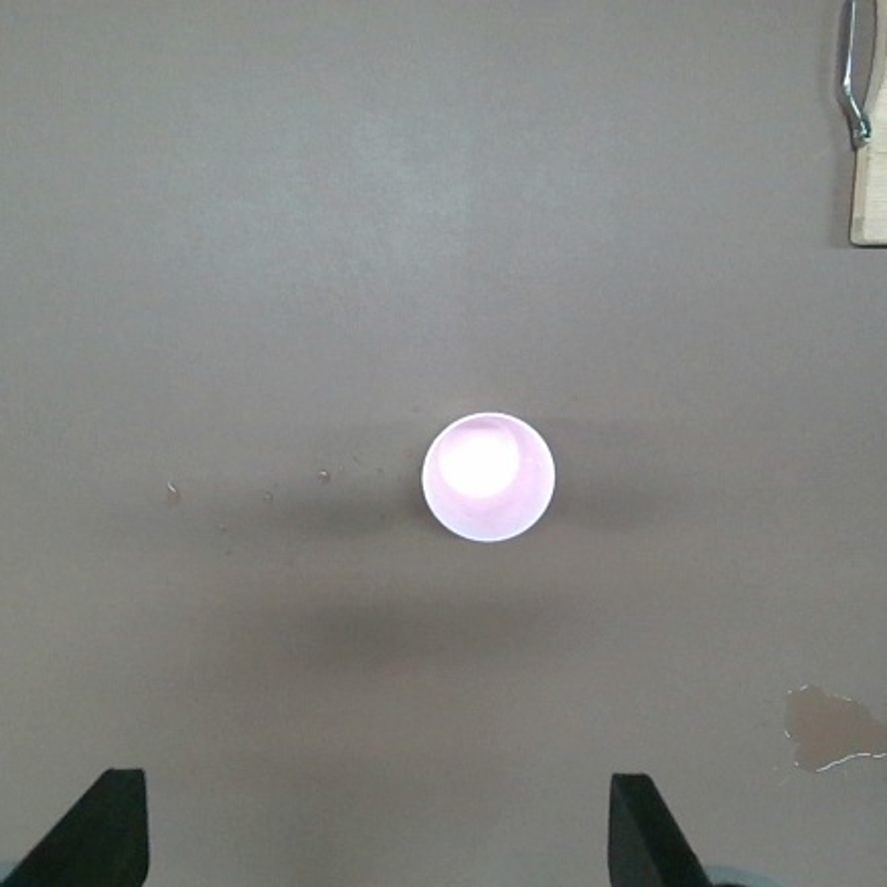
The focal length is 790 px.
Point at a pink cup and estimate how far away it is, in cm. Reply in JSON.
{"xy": [491, 478], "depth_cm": 52.1}
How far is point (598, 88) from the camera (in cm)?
48.8
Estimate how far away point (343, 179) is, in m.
0.495
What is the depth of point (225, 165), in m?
0.491
